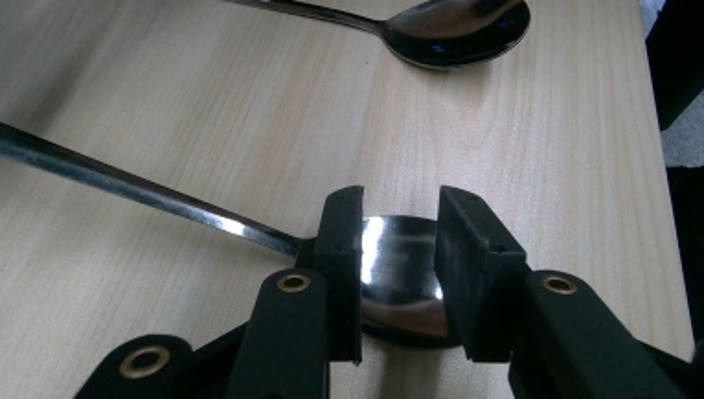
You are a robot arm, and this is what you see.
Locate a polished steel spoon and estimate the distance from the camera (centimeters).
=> (401,285), 8.8 centimetres
